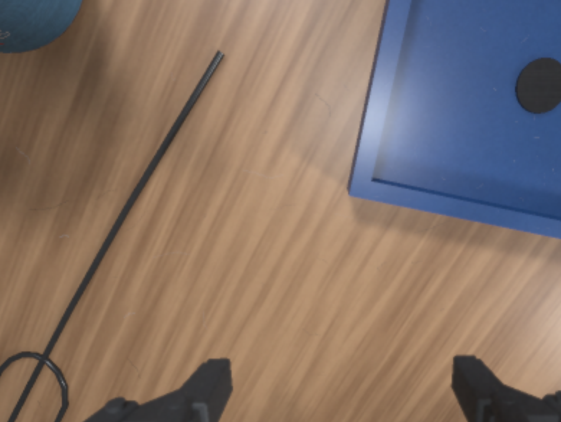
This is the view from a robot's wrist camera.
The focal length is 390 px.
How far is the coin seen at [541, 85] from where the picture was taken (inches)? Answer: 6.4 in
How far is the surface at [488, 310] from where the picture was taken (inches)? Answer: 7.4 in
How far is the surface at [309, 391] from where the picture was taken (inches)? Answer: 8.3 in
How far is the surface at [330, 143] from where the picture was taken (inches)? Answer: 7.3 in
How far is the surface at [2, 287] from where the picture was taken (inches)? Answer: 8.6 in
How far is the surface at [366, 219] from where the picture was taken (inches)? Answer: 7.4 in
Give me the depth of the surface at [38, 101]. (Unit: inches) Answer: 7.9 in
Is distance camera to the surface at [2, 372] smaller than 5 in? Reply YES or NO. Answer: NO
